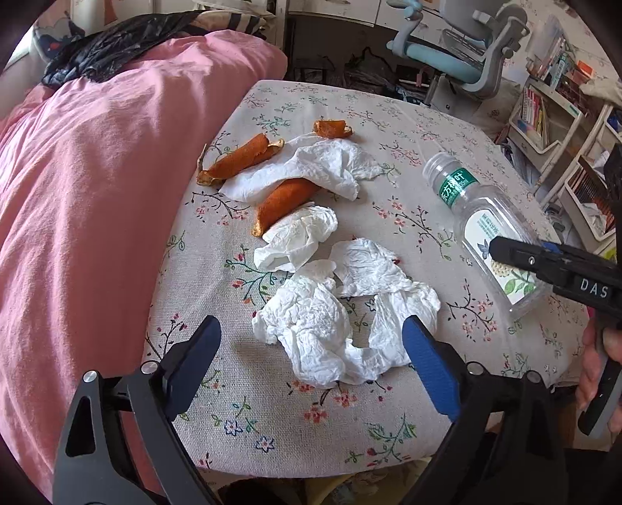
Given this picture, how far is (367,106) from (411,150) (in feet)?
0.403

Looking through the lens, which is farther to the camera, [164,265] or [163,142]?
[163,142]

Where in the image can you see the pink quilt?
[89, 202]

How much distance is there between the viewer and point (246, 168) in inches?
7.38

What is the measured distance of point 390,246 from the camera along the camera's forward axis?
0.571 ft

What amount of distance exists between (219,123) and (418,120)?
31.4 centimetres

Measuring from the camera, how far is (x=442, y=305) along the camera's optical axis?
150mm

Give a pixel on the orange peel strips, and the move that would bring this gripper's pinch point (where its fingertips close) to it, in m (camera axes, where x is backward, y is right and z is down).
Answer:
(284, 198), offset (-0.029, -0.017, -0.072)

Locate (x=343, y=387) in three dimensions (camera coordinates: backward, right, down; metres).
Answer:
(-0.114, 0.018, 0.073)

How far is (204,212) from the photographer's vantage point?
0.165 m

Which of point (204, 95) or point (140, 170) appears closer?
point (140, 170)

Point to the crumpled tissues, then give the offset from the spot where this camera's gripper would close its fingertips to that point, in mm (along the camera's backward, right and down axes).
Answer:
(342, 323), offset (9, 18, 2)

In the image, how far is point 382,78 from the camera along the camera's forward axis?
3.945ft

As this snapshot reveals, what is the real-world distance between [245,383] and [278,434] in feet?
0.105

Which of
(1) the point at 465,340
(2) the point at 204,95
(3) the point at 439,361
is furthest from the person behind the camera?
(2) the point at 204,95

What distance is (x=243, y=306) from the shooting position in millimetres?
132

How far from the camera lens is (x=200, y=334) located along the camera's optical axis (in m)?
0.090

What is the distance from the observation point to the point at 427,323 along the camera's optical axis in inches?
5.10

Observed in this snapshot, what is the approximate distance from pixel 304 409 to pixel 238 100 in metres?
0.366

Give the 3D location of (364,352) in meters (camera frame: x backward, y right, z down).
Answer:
(-0.114, 0.029, 0.051)
